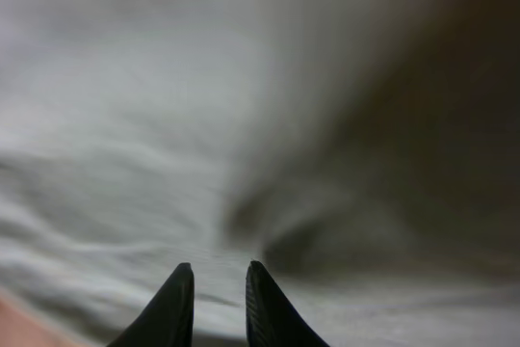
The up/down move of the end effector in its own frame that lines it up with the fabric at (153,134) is 32 millimetres up.
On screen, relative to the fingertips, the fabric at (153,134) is higher.
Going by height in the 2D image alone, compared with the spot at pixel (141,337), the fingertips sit higher.
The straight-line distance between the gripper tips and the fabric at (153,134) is 66 millimetres.
